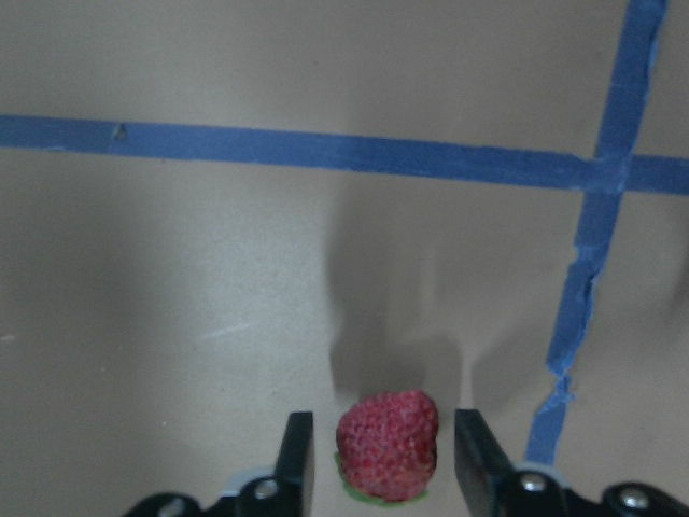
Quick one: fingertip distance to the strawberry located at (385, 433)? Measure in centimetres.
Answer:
1.6 cm
